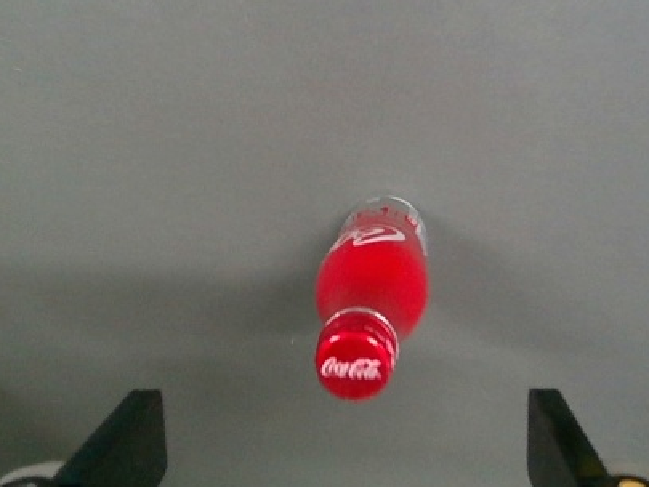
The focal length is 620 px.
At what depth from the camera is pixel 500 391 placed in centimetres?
40.3

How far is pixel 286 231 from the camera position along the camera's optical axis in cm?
39.1

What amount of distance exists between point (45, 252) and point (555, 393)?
1.199ft

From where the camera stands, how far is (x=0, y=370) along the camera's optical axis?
442mm

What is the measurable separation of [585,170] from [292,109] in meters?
0.181

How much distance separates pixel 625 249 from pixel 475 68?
14.6 centimetres

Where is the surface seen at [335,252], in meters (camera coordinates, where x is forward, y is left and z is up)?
(0.264, -0.005, -0.003)

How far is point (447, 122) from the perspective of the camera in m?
0.360

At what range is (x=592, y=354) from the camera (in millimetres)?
388

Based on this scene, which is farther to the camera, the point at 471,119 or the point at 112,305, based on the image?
the point at 112,305

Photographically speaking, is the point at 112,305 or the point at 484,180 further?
the point at 112,305

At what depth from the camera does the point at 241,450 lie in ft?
1.436

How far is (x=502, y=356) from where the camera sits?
0.396 metres

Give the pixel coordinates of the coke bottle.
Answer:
(370, 293)

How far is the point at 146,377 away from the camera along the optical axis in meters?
0.430

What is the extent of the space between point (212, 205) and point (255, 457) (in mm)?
176

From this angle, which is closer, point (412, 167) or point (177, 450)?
point (412, 167)

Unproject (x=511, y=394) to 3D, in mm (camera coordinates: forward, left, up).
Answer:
(402, -122, -98)
